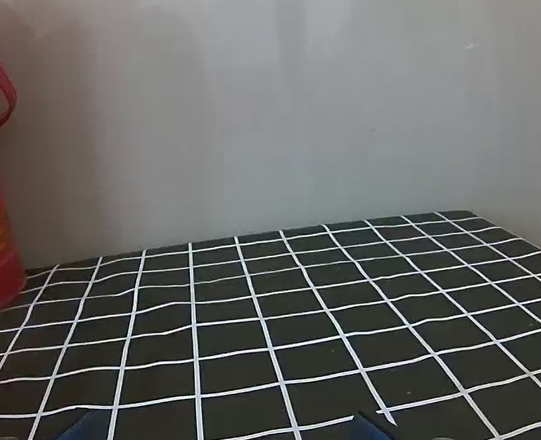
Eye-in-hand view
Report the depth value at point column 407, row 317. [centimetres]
approx. 30.6 cm

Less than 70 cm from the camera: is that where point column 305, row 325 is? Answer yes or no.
yes

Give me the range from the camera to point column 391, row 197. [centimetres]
approx. 52.5 cm

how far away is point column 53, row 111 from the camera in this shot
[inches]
approx. 17.4 in

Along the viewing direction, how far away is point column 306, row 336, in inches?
approx. 11.5 in

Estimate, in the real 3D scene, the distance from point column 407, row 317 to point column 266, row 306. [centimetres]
approx. 9.9 cm

